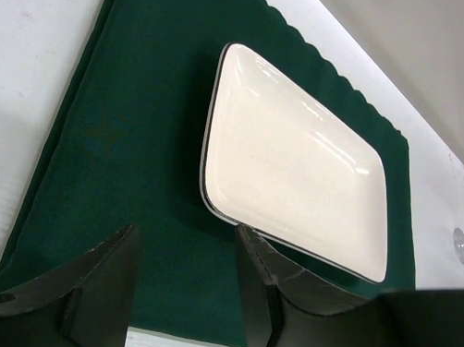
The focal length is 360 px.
Question: Project the fingertip-to-placemat at column 121, row 160 vector onto the approach axis: how long is it, in cm?
Answer: 8.2

Question: Do you need to move left to be aligned with the placemat at column 121, row 160? Reply YES or NO.
Answer: YES

Question: Tell me how far the end effector's fingertips are from the plate at column 287, row 172. Answer in cm.
Answer: 20.2

